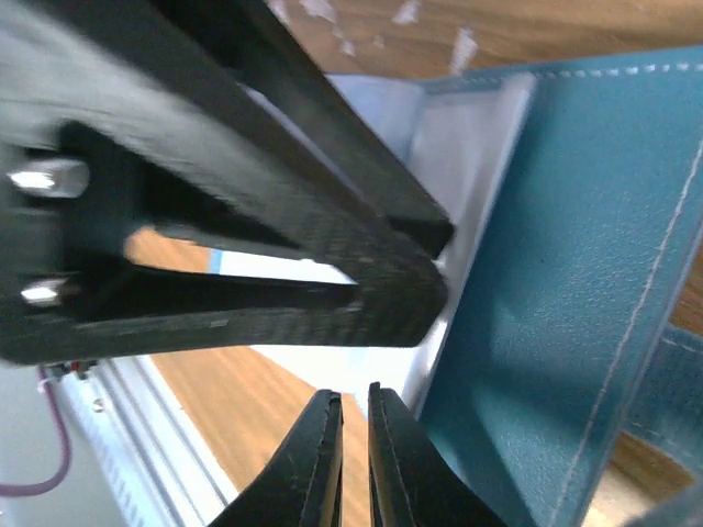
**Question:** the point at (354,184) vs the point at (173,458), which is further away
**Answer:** The point at (173,458)

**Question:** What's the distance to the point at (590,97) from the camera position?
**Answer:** 93 millimetres

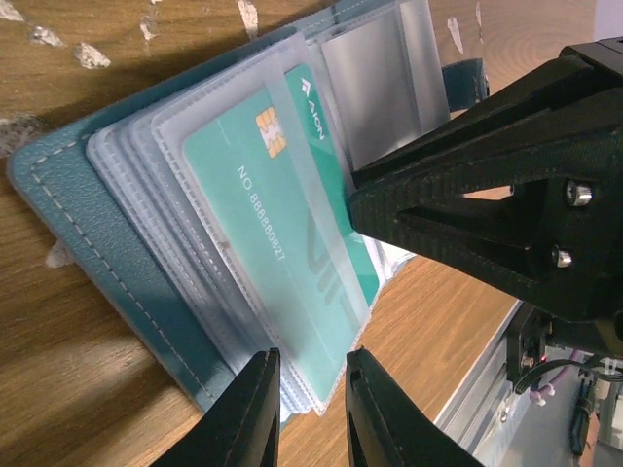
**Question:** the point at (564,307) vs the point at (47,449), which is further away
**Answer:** The point at (564,307)

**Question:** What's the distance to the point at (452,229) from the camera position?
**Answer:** 129 millimetres

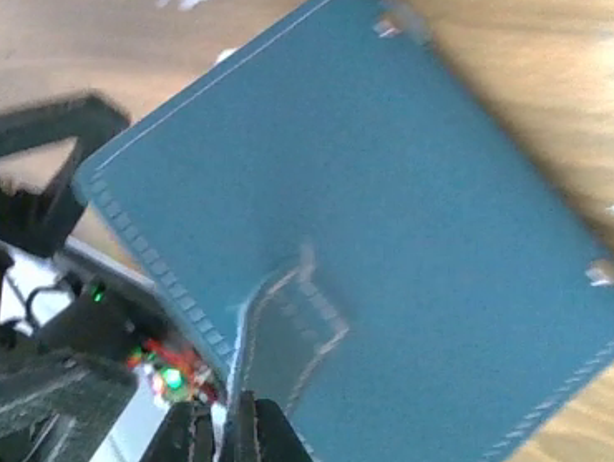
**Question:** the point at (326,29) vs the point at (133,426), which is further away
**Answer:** The point at (133,426)

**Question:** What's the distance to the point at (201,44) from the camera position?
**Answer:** 215 millimetres

